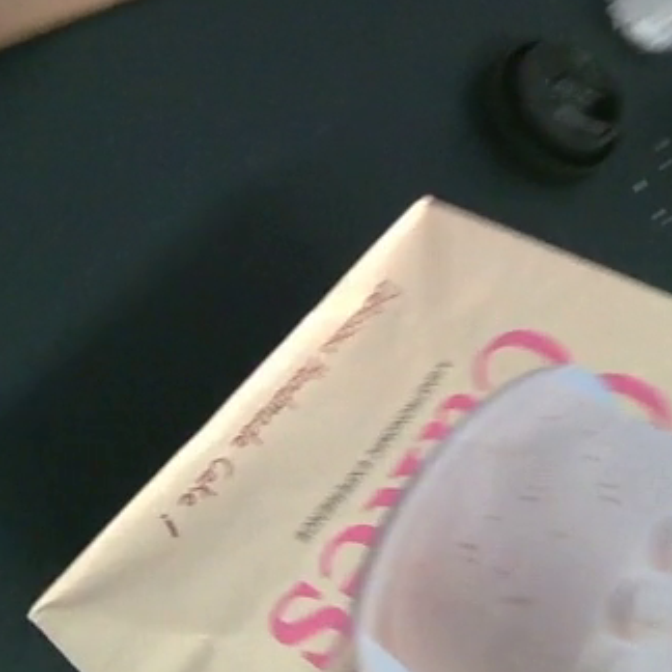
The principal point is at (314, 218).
(1) Quick one: the black round lid relative to the gripper fingertips, in cm, axes x forward, y right, z up?
Solution: 36.5, 13.5, 9.8
